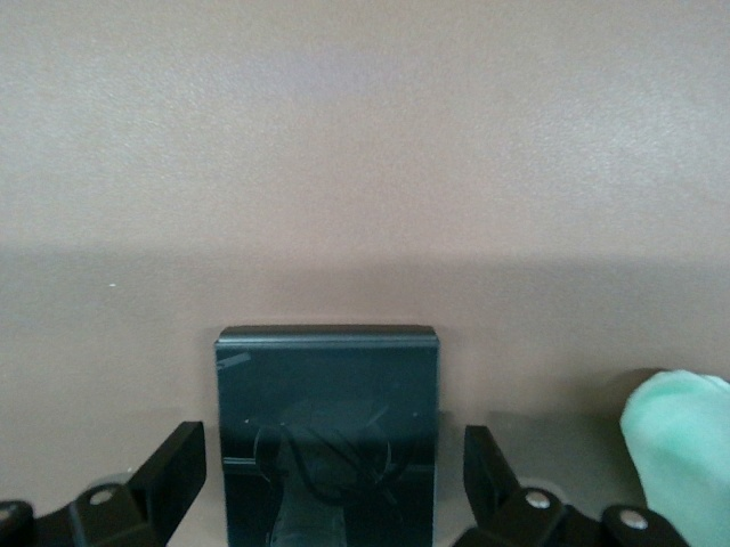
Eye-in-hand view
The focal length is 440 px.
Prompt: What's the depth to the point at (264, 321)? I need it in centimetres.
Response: around 15.4cm

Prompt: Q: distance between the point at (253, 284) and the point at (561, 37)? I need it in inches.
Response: around 5.1in

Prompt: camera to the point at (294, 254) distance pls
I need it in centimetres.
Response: around 15.1cm

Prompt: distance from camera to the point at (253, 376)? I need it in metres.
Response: around 0.141m

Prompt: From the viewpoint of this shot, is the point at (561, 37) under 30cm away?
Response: yes

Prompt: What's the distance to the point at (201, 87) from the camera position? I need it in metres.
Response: around 0.143m

